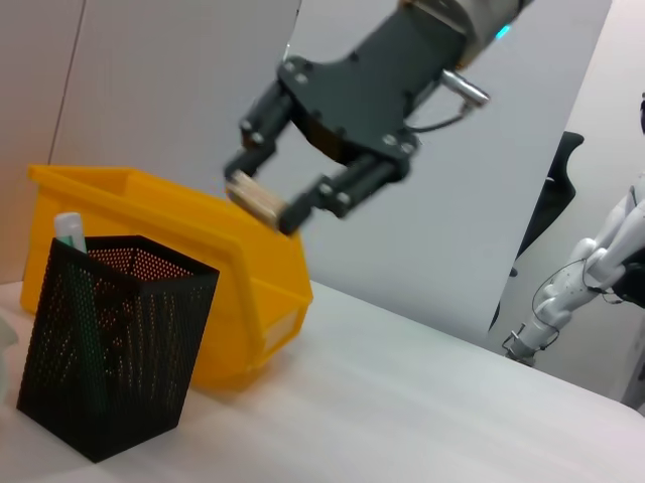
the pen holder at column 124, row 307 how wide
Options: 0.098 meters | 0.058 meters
0.098 meters
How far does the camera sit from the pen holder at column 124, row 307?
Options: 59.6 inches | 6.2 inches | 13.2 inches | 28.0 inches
13.2 inches
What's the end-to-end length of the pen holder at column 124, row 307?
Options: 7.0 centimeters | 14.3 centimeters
14.3 centimeters
